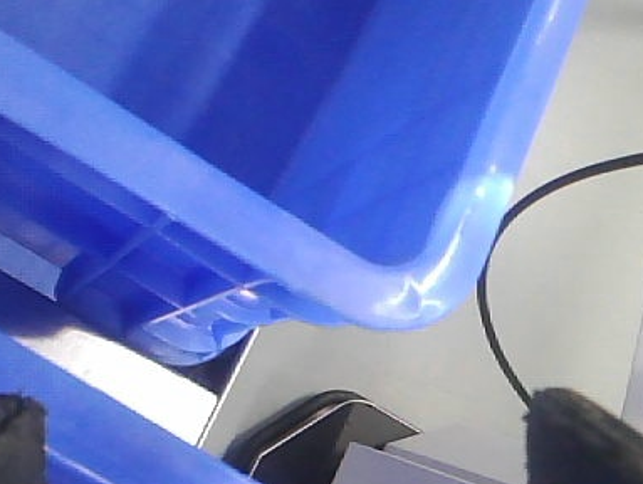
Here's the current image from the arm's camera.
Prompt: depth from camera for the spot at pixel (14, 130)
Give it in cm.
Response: It's 17.2 centimeters away.

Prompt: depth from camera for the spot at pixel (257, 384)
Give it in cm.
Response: It's 120.5 centimeters away.

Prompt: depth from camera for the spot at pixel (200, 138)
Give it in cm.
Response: It's 37.0 centimeters away.

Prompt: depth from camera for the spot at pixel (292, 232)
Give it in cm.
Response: It's 18.3 centimeters away.

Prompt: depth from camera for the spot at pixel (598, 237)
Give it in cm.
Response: It's 151.6 centimeters away.

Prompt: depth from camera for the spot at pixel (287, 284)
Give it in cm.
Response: It's 18.0 centimeters away.

